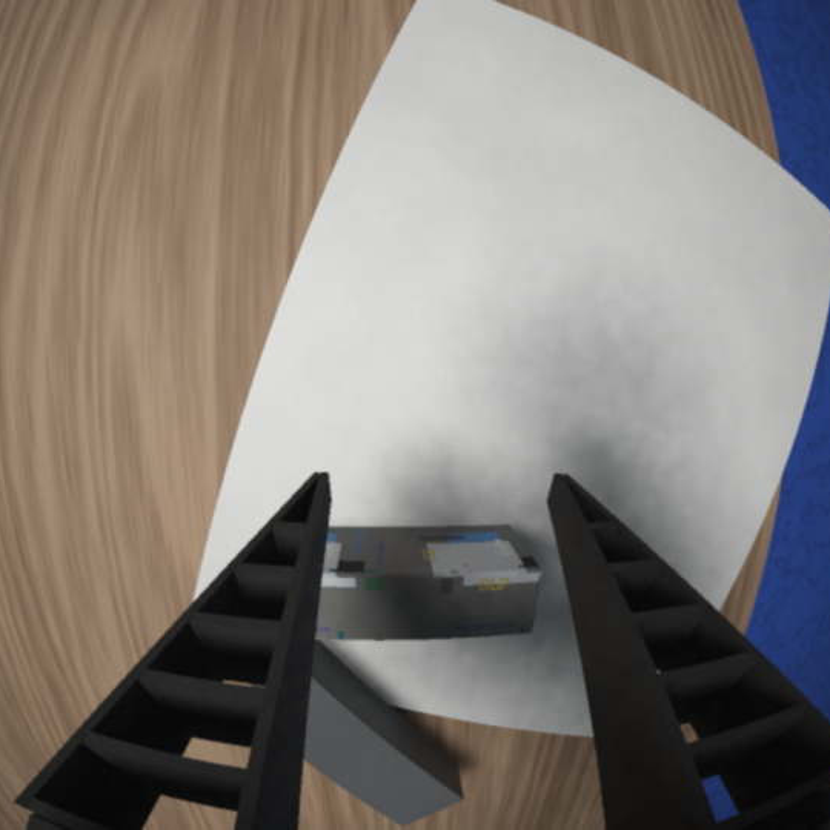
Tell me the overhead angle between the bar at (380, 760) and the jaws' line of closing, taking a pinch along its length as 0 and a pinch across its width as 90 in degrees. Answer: about 52°
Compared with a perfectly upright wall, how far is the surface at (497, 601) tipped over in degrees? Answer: about 90°
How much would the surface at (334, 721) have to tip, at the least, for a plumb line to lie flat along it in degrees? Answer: about 90°
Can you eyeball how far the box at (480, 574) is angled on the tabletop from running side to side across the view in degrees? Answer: about 1°
